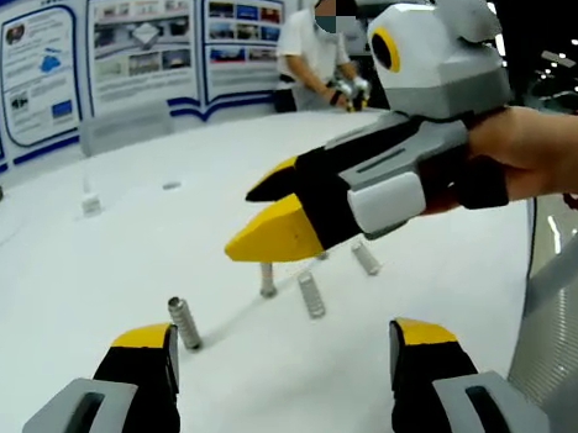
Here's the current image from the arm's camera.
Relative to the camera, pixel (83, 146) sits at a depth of 80.1 centimetres.
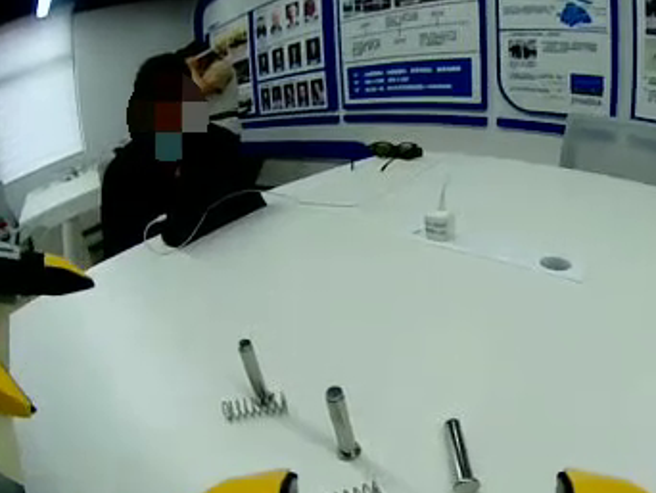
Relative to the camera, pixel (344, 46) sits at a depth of 277.6 centimetres.
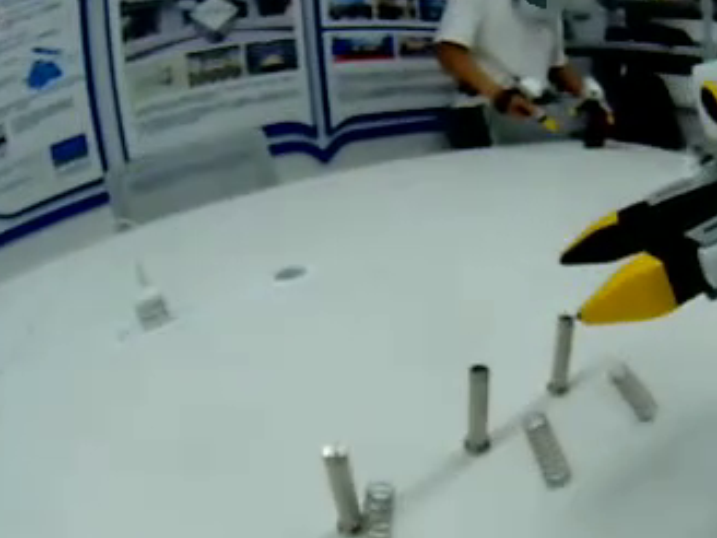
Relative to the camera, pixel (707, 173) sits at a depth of 22.0 centimetres.
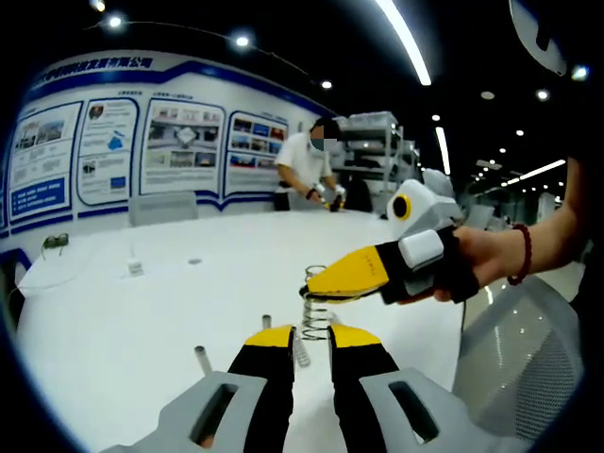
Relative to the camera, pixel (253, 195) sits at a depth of 258.0 centimetres.
